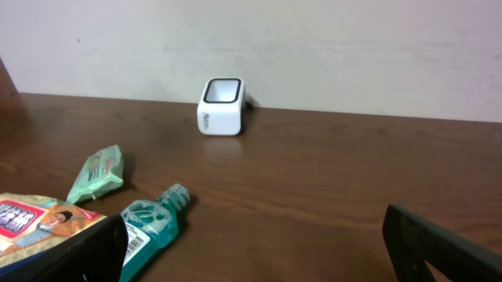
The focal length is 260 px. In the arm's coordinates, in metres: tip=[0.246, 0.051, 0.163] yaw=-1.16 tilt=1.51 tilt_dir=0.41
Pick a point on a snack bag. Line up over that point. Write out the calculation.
Snack bag: at (41, 220)
Going straight down, the gripper lands: below the picture
Offset right in the picture ≈ -0.249 m
Offset up in the picture ≈ 0.145 m
Picture right, in the arm's axes = (cos(yaw), sin(yaw)) = (cos(-1.16), sin(-1.16)) = (0.399, -0.917)
Picture up, in the arm's axes = (-sin(yaw), cos(yaw)) = (0.917, 0.399)
Move = offset right · picture right + offset up · picture up = -0.249 · (0.399, -0.917) + 0.145 · (0.917, 0.399) = (0.034, 0.286) m
New position = tip + move = (0.246, 0.051) + (0.034, 0.286) = (0.280, 0.337) m
Length of the move = √(0.034² + 0.286²) = 0.288 m
Lined up before moving (within 0.02 m)? 0.288 ≥ 0.02, so no
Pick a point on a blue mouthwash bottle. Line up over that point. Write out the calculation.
Blue mouthwash bottle: at (149, 216)
Going straight down, the gripper lands: below the picture
Offset right in the picture ≈ -0.119 m
Offset up in the picture ≈ 0.142 m
Picture right, in the arm's axes = (cos(yaw), sin(yaw)) = (cos(-1.16), sin(-1.16)) = (0.399, -0.917)
Picture up, in the arm's axes = (-sin(yaw), cos(yaw)) = (0.917, 0.399)
Move = offset right · picture right + offset up · picture up = -0.119 · (0.399, -0.917) + 0.142 · (0.917, 0.399) = (0.083, 0.166) m
New position = tip + move = (0.246, 0.051) + (0.083, 0.166) = (0.329, 0.217) m
Length of the move = √(0.083² + 0.166²) = 0.186 m
Lined up before moving (within 0.02 m)? 0.186 ≥ 0.02, so no
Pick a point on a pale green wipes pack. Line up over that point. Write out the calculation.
Pale green wipes pack: at (100, 179)
Going straight down, the gripper lands: below the picture
Offset right in the picture ≈ -0.224 m
Offset up in the picture ≈ 0.226 m
Picture right, in the arm's axes = (cos(yaw), sin(yaw)) = (cos(-1.16), sin(-1.16)) = (0.399, -0.917)
Picture up, in the arm's axes = (-sin(yaw), cos(yaw)) = (0.917, 0.399)
Move = offset right · picture right + offset up · picture up = -0.224 · (0.399, -0.917) + 0.226 · (0.917, 0.399) = (0.118, 0.296) m
New position = tip + move = (0.246, 0.051) + (0.118, 0.296) = (0.364, 0.347) m
Length of the move = √(0.118² + 0.296²) = 0.319 m
Lined up before moving (within 0.02 m)? 0.319 ≥ 0.02, so no
